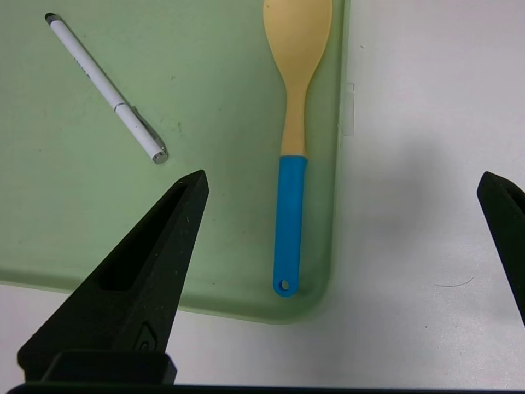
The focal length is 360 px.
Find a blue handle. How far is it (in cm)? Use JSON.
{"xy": [292, 163], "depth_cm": 19.8}
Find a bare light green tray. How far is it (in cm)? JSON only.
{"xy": [60, 181], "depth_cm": 25.0}
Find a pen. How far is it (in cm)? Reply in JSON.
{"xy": [151, 144], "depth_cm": 22.5}
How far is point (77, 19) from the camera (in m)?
0.250
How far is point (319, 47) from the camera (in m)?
0.202
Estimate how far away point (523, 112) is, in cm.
18.9
